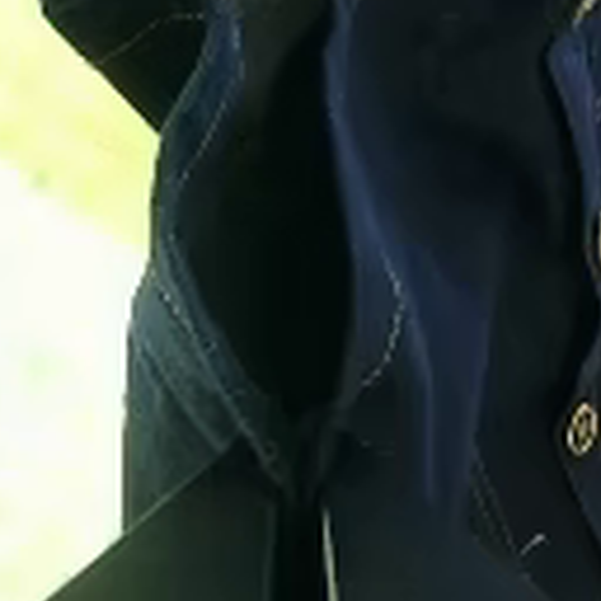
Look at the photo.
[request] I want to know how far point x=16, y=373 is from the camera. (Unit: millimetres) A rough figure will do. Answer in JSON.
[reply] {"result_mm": 222}
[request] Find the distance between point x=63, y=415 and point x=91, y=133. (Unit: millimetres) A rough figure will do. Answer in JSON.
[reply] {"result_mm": 58}
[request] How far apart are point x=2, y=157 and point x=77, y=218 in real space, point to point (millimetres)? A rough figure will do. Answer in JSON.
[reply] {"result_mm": 22}
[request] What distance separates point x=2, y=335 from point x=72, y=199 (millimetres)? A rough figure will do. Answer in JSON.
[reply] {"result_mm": 31}
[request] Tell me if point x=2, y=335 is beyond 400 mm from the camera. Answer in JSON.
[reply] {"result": false}
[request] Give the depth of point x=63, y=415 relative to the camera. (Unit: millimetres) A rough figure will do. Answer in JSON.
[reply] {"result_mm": 233}
